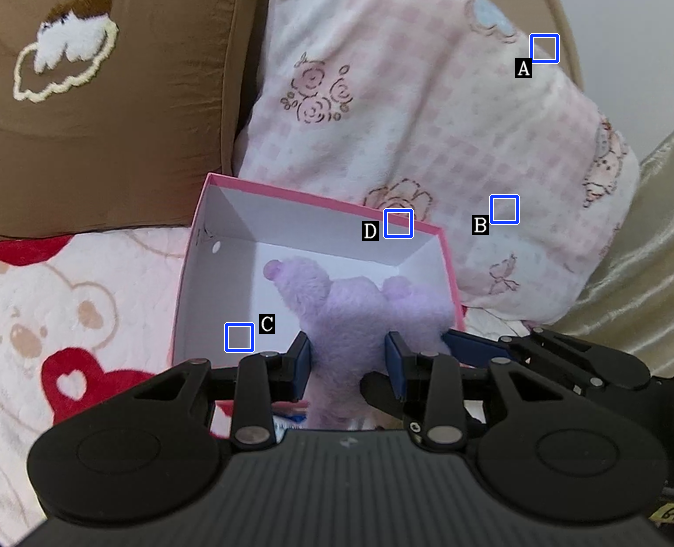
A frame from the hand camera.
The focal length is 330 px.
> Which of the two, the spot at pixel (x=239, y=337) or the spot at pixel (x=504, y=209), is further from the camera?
spot at pixel (x=504, y=209)
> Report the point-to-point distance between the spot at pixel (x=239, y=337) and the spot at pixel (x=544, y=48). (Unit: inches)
20.6
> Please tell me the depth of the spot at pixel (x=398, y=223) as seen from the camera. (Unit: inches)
14.9
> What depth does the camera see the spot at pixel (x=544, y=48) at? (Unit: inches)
11.3
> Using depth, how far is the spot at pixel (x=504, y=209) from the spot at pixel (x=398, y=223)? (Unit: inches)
6.1
